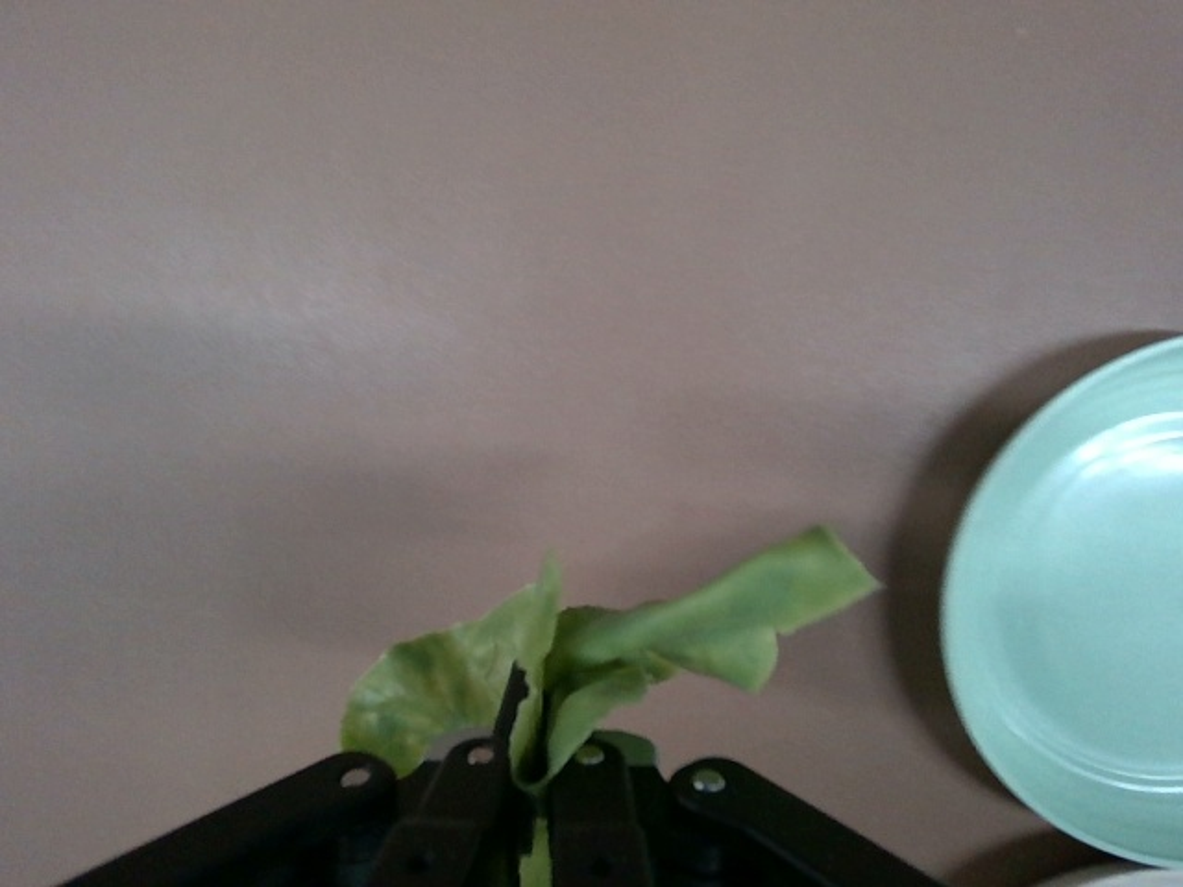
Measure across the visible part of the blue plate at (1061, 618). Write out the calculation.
Actual span ~ 16.5 cm
Edge pixels: (1061, 394), (1061, 828)
Apparent span = 828 - 394 = 434 px
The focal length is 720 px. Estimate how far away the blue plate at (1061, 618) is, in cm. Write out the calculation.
Distance from the camera = focal length * actual span / apparent span = 720 * 16.5 / 434 = 27.4 cm
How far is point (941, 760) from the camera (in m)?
0.29
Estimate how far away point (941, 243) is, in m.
0.27
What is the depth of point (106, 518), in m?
0.29
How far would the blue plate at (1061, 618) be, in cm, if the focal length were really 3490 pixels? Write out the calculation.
Distance from the camera = focal length * actual span / apparent span = 3490 * 16.5 / 434 = 132.7 cm
